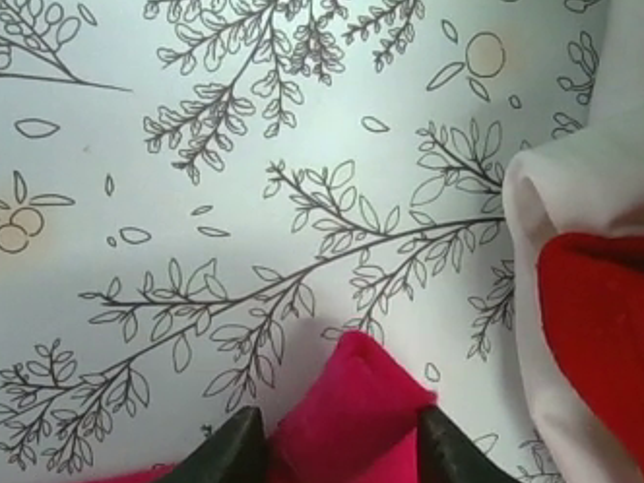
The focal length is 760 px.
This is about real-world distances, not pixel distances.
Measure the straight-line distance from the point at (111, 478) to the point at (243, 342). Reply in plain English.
It comes to 0.036m.
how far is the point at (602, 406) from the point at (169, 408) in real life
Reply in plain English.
Around 0.081m.
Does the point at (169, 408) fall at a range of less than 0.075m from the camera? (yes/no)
No
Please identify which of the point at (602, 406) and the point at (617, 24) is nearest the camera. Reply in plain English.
Looks like the point at (602, 406).
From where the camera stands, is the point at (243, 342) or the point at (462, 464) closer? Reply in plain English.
The point at (462, 464).
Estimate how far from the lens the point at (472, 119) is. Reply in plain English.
The depth is 0.158m.
